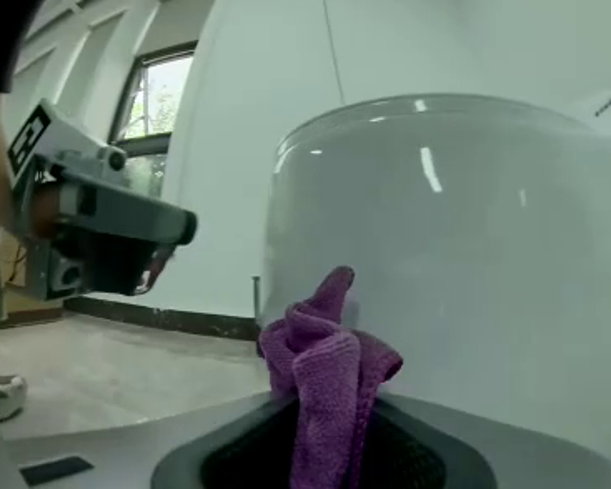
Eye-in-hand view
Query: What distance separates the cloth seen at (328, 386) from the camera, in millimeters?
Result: Its depth is about 75 mm.
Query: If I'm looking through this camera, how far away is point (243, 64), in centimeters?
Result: 117.1 cm or so.
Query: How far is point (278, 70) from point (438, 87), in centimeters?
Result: roughly 78.3 cm
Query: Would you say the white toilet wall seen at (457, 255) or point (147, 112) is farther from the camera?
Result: Point (147, 112), it's more distant.
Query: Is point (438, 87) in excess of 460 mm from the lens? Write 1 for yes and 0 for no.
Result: 1
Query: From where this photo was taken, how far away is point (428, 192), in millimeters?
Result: Looks like 155 mm.
